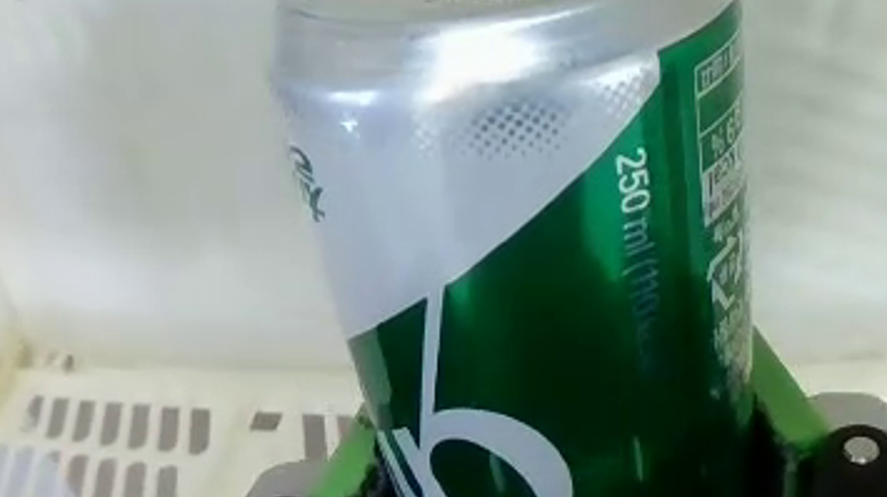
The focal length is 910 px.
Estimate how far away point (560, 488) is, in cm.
9.9
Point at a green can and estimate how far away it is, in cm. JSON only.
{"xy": [510, 83], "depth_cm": 8.1}
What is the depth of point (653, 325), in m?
0.093
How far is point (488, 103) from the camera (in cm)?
8.2
